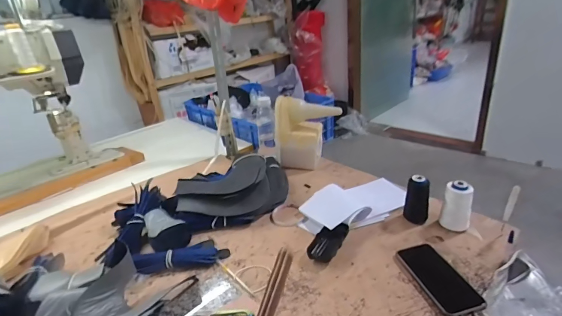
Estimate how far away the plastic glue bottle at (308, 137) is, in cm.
98.5
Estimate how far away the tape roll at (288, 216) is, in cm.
79.4
